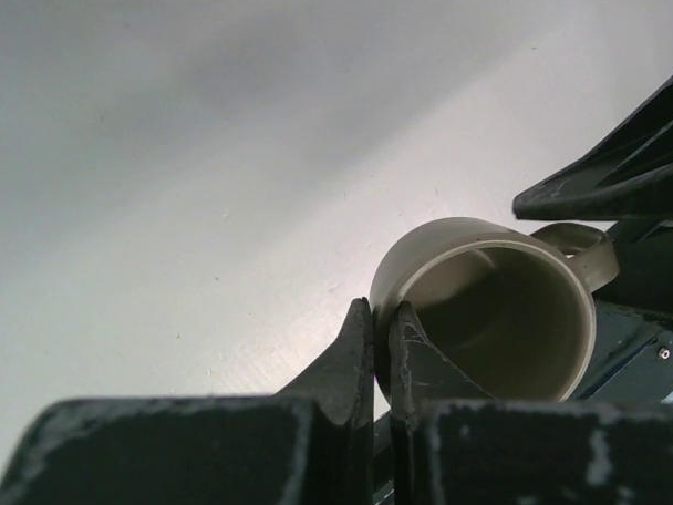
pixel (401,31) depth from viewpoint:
26.5cm
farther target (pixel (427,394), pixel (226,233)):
Pixel (226,233)
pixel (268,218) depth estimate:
26.8cm
